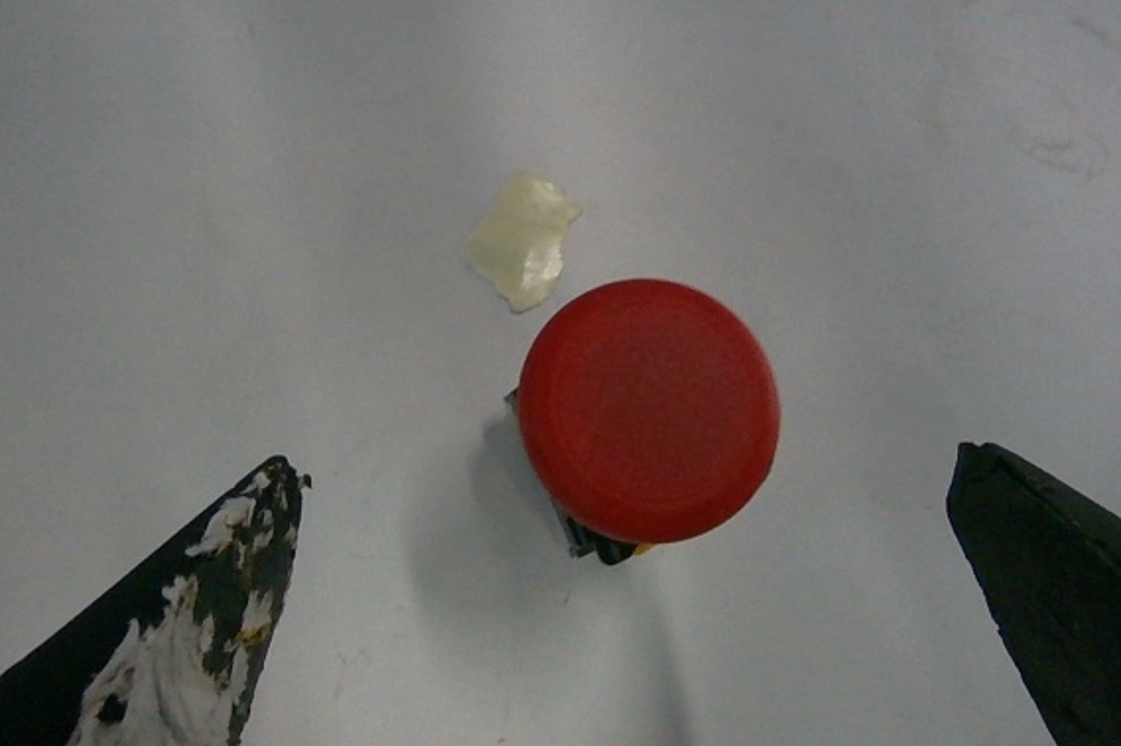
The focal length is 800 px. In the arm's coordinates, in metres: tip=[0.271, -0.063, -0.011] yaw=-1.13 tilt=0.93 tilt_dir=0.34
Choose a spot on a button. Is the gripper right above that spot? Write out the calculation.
Button: pixel (649, 410)
Where the gripper would land: (626, 494)
Offset right in the picture ≈ 0.003 m
Offset up in the picture ≈ 0.011 m
Picture right, in the arm's axes = (cos(yaw), sin(yaw)) = (cos(-1.13), sin(-1.13)) = (0.427, -0.904)
Picture up, in the arm's axes = (-sin(yaw), cos(yaw)) = (0.904, 0.427)
Move = offset right · picture right + offset up · picture up = 0.003 · (0.427, -0.904) + 0.011 · (0.904, 0.427) = (0.011, 0.002) m
Target = tip + move = (0.271, -0.063) + (0.011, 0.002) = (0.282, -0.061) m
Distance to move = √(0.011² + 0.002²) = 0.011 m
Lined up (within 0.02 m)? 0.011 < 0.02, so yes
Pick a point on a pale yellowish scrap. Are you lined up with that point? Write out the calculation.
Pale yellowish scrap: pixel (523, 241)
Where the gripper would land: (626, 494)
Offset right in the picture ≈ -0.009 m
Offset up in the picture ≈ 0.070 m
Picture right, in the arm's axes = (cos(yaw), sin(yaw)) = (cos(-1.13), sin(-1.13)) = (0.427, -0.904)
Picture up, in the arm's axes = (-sin(yaw), cos(yaw)) = (0.904, 0.427)
Move = offset right · picture right + offset up · picture up = -0.009 · (0.427, -0.904) + 0.070 · (0.904, 0.427) = (0.059, 0.038) m
Target = tip + move = (0.271, -0.063) + (0.059, 0.038) = (0.330, -0.025) m
Distance to move = √(0.059² + 0.038²) = 0.070 m
Lined up (within 0.02 m)? 0.070 ≥ 0.02, so no
